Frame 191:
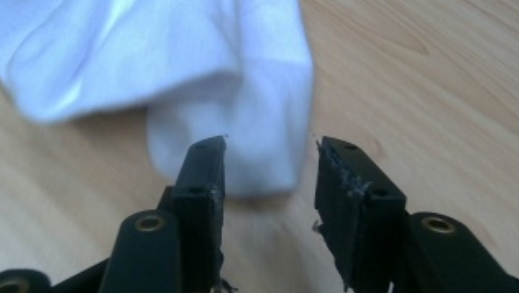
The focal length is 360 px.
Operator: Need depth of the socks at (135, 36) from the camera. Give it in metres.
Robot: About 0.132 m
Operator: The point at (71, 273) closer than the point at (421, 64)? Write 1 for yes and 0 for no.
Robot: 1
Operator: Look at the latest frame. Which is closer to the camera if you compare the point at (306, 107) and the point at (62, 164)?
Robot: The point at (62, 164)
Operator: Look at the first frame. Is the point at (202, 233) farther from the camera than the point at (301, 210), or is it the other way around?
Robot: The point at (301, 210)
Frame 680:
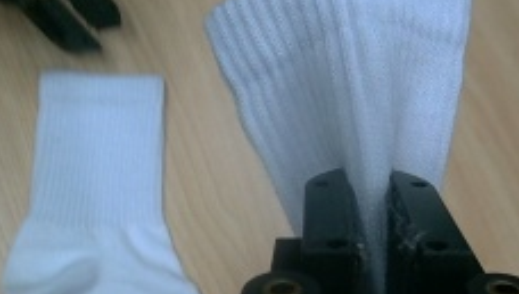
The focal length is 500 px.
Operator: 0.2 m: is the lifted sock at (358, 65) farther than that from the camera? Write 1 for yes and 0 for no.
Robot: 0
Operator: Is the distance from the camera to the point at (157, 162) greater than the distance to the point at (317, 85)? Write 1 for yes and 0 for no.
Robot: 1
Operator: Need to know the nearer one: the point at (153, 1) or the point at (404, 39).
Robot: The point at (404, 39)
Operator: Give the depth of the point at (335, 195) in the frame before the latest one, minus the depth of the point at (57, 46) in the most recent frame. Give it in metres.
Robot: -0.238 m
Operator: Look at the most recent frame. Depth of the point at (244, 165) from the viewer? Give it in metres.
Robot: About 0.320 m
